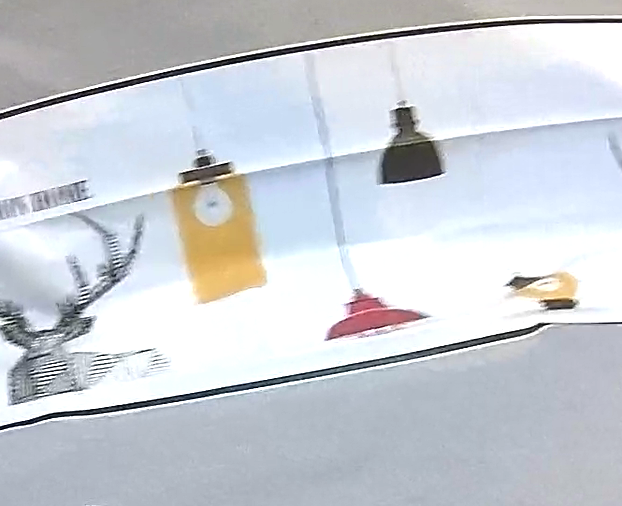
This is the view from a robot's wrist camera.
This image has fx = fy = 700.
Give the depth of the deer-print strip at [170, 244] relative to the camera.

56.0 centimeters

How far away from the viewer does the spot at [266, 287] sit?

56.5 centimeters

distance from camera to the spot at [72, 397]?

45.9 centimeters

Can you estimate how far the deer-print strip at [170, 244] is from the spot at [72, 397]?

15.6 centimeters

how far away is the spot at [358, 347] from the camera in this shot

49.5 centimeters

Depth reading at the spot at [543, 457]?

38.8 centimeters

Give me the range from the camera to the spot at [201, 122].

54.5 centimeters

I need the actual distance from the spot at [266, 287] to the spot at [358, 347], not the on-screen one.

10.6 centimeters

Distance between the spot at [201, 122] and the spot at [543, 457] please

35.1 centimeters

